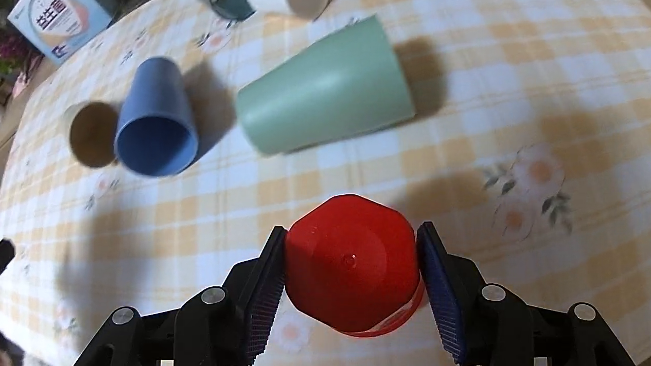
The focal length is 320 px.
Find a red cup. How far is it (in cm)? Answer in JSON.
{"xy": [354, 263], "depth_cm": 9.5}
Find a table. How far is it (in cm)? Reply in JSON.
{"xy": [536, 64], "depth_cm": 22.2}
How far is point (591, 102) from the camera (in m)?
0.197
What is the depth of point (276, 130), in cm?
19.5
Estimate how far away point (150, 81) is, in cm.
22.6
